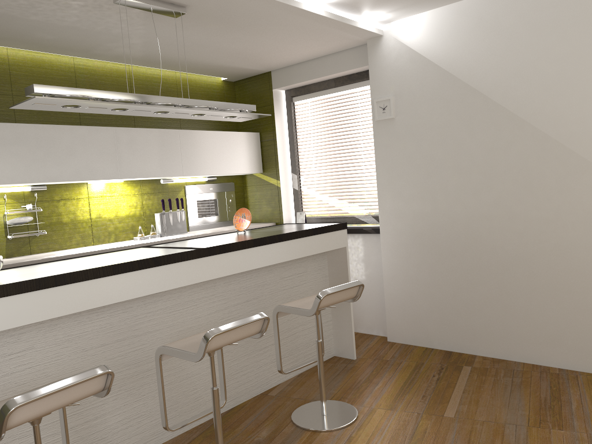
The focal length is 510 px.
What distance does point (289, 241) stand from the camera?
362cm

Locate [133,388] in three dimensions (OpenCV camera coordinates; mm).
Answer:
(-922, 945, 2905)

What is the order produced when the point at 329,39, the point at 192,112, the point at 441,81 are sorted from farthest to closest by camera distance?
the point at 329,39
the point at 441,81
the point at 192,112

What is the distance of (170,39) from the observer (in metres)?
3.97

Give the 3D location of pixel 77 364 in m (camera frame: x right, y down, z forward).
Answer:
(-1.14, 0.74, 2.66)

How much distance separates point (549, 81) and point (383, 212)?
1.65 meters

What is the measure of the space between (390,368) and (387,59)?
8.29 feet

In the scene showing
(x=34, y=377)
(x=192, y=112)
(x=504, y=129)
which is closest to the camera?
(x=34, y=377)

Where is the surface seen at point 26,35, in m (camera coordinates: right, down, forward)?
(-1.90, -1.32, 3.62)

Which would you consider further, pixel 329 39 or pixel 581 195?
pixel 329 39

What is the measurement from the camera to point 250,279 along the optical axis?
3.61m

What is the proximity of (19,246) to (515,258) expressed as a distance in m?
3.78

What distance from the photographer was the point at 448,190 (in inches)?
161

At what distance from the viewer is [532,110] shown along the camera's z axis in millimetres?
3634

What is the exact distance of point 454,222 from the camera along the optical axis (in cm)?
409

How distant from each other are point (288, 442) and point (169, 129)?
2.92 m

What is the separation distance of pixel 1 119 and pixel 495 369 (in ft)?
13.6

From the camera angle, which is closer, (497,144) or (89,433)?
(89,433)

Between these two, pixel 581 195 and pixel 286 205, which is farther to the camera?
pixel 286 205

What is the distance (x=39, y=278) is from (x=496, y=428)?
8.35ft

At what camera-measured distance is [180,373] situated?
3151 millimetres

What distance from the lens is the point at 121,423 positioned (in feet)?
9.33

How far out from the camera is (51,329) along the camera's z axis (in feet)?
8.41
